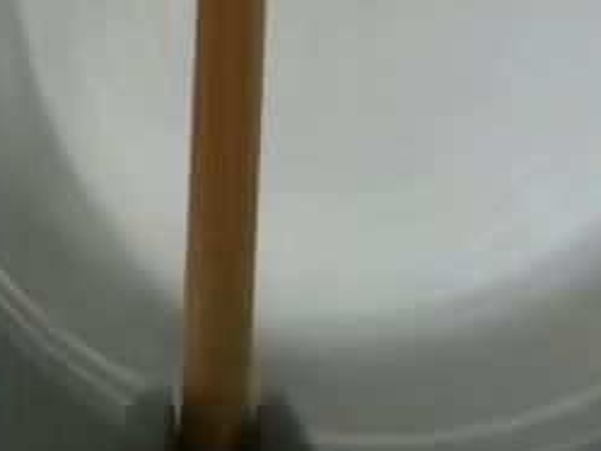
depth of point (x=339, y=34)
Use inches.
6.1 in.
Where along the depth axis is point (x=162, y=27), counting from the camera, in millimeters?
It's about 159 mm away.
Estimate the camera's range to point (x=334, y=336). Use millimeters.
I'd estimate 174 mm.
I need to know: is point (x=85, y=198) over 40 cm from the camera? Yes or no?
no
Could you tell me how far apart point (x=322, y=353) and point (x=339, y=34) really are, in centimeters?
That's roughly 6.8 cm.
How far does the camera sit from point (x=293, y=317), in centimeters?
The camera is 17.4 cm from point (x=293, y=317).
